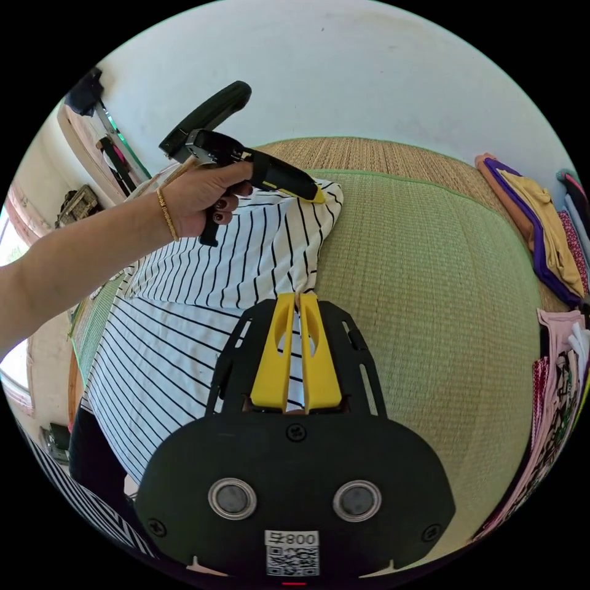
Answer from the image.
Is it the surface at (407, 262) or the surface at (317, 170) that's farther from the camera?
the surface at (317, 170)

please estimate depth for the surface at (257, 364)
3 inches

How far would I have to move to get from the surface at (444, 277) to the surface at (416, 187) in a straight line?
8 inches

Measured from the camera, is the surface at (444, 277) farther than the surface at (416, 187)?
no

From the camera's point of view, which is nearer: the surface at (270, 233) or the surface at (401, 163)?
the surface at (270, 233)

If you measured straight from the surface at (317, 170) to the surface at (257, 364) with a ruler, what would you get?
15 inches

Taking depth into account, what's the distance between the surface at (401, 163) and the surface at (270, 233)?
14 inches

